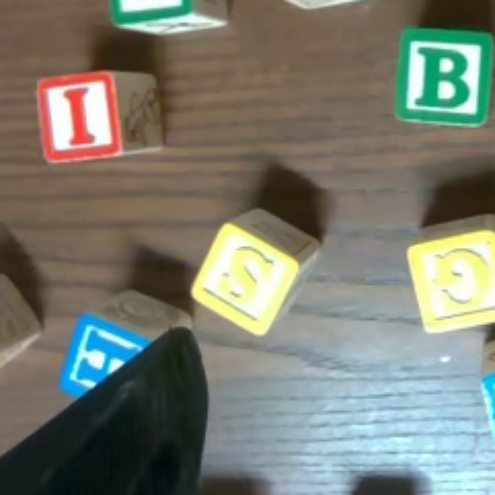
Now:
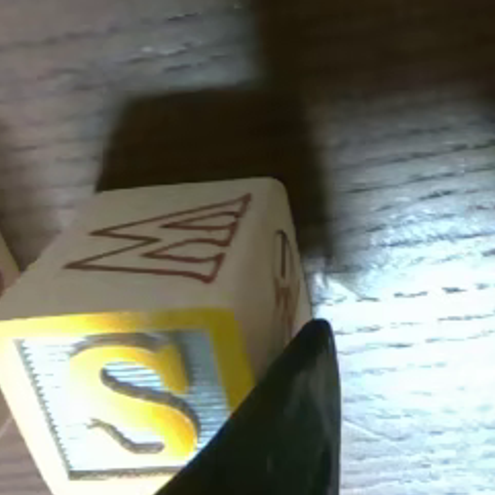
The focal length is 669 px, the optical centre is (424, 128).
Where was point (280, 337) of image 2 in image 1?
on the gripper
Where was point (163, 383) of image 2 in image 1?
out of view
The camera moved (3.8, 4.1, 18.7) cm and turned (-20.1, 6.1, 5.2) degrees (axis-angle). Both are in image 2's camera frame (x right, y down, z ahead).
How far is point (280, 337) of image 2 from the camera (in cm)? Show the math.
Match in image 1: it moves with the camera, so can't triangulate
Estimated depth ~ 9.1 cm
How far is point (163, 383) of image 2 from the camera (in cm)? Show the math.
Match in image 1: out of view, so can't triangulate
Estimated depth ~ 7.9 cm
